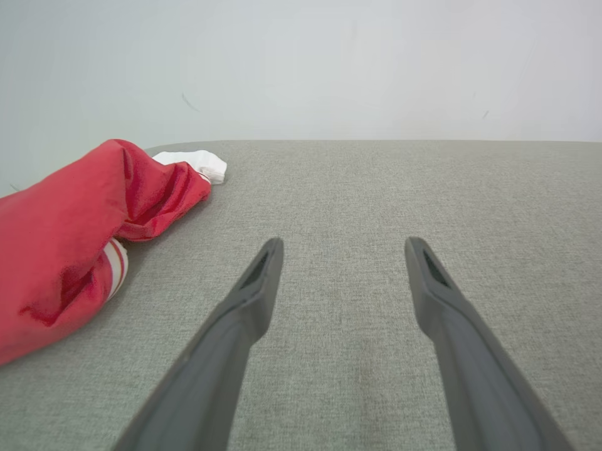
Q1. camera to the surface at (216, 236) distance pls
(in inches) A rough figure will do.
A1. About 10 inches

Q2. How much extra distance from the camera does the surface at (300, 119) have compared with the surface at (102, 414), in inches? A rough figure will do.
A2. About 17 inches

Q3. Find the real distance, not the image one, between the surface at (85, 18) and the surface at (216, 236). (in inches) A rough figure will do.
A3. About 21 inches

Q4. i need the depth for the surface at (85, 18)
(in inches) A rough figure will do.
A4. About 20 inches

Q5. The surface at (511, 389) is how far from the camera, in inches? A rough figure will do.
A5. About 2 inches

Q6. Tell which is farther away: the surface at (409, 151) or the surface at (19, 318).
A6. The surface at (409, 151)

